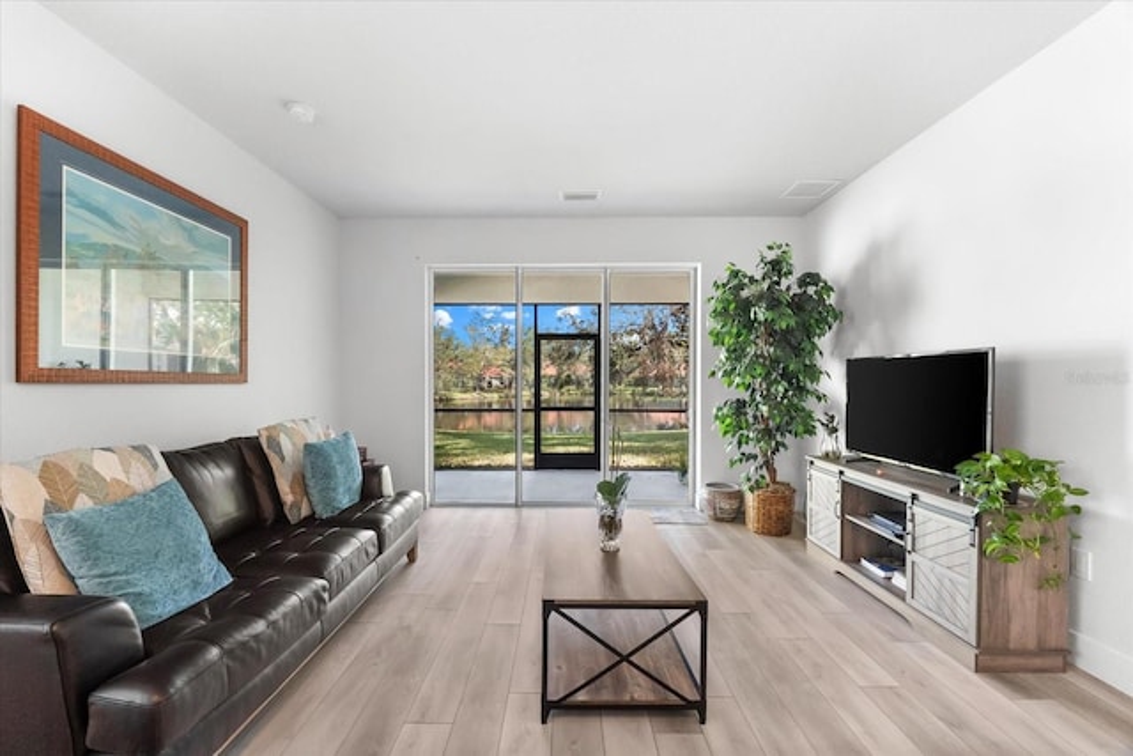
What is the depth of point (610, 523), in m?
2.63
